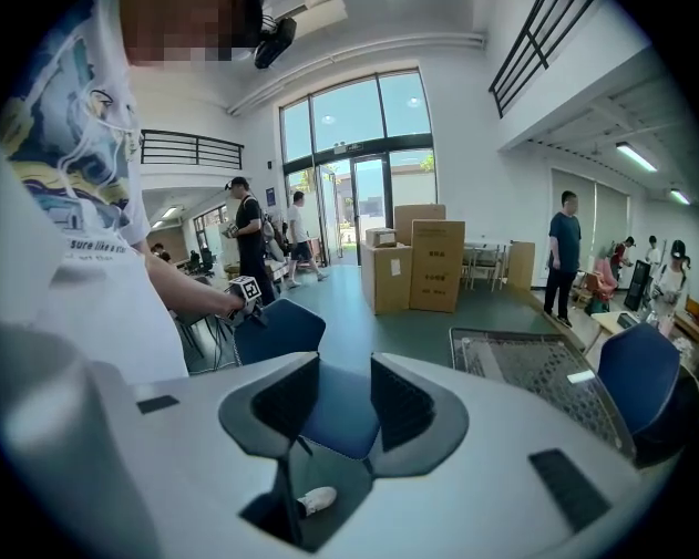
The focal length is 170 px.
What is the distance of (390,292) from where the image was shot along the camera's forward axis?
1947mm

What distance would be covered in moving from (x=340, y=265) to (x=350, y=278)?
111.4 cm

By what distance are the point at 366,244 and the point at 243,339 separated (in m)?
1.911

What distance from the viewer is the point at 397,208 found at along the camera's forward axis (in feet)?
7.587

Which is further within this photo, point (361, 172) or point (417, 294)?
point (361, 172)

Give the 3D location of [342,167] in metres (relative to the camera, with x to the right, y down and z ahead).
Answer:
(-0.150, -2.620, 3.474)

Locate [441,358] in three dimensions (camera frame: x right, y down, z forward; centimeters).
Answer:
(80.7, 69.3, 129.1)

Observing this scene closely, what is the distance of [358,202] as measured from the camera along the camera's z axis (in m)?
3.546

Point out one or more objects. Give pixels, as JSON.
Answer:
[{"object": "chair seat", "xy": [339, 421]}, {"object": "table", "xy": [536, 373]}]

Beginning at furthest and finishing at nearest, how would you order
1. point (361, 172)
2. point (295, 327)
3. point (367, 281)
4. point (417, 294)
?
1. point (361, 172)
2. point (367, 281)
3. point (417, 294)
4. point (295, 327)

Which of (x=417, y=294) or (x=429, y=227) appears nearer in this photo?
(x=429, y=227)

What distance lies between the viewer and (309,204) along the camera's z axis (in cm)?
396.0

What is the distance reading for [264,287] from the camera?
2.207 m

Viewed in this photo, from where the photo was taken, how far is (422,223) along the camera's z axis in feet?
5.563

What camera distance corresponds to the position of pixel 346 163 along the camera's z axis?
3.377 m

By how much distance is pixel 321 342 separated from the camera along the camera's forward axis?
1.627 metres

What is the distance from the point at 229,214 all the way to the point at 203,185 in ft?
5.547

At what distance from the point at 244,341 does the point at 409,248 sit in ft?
5.735
